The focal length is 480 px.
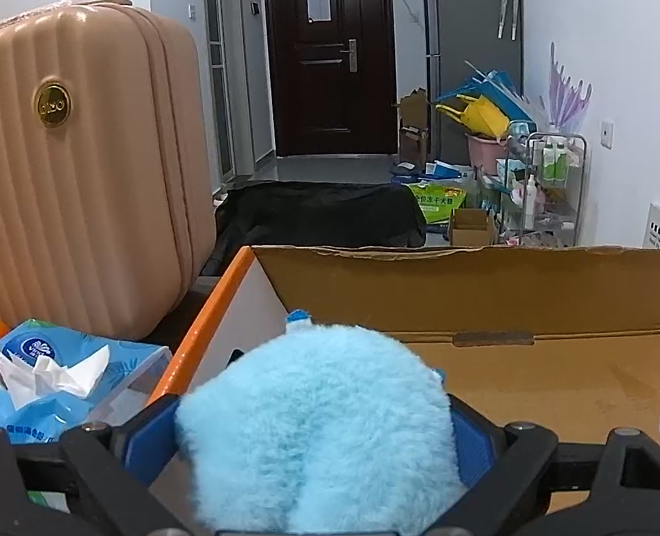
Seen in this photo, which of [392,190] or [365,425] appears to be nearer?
[365,425]

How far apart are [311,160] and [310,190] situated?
352.9cm

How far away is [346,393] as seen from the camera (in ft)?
0.42

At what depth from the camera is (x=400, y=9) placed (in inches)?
155.57

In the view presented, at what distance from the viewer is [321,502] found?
0.10m

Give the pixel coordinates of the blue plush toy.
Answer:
(319, 426)

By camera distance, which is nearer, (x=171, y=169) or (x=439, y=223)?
(x=171, y=169)

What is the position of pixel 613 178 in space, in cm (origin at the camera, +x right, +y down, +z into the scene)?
(97.4, -31.4, 142.8)

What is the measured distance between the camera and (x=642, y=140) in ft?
3.94

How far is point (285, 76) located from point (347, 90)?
2.032 ft

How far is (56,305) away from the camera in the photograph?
294 mm

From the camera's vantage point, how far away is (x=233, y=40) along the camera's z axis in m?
3.50

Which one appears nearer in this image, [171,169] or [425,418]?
[425,418]

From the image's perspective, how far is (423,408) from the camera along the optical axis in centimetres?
12.5

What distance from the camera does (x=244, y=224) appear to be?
1.16 meters

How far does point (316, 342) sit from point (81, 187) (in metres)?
0.20

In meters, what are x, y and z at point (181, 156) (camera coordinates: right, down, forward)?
(-0.104, -0.079, 0.321)

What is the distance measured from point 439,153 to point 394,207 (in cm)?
193.3
